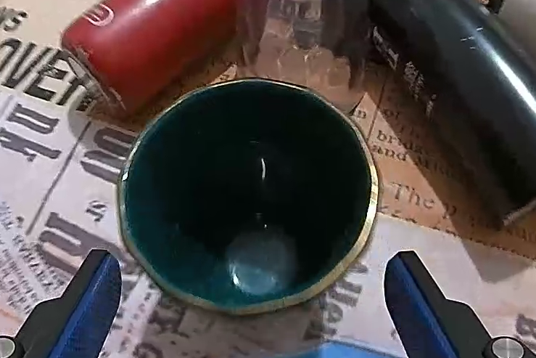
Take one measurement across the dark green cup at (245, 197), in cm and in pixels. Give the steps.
Actual size ≈ 7.4 cm
Endpoints: (123, 242), (368, 152)
Apparent size = √((368 − 123)² + (242 − 152)²) = 261 px
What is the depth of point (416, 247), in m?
0.196
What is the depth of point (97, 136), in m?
0.247
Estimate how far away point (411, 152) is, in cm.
22.3
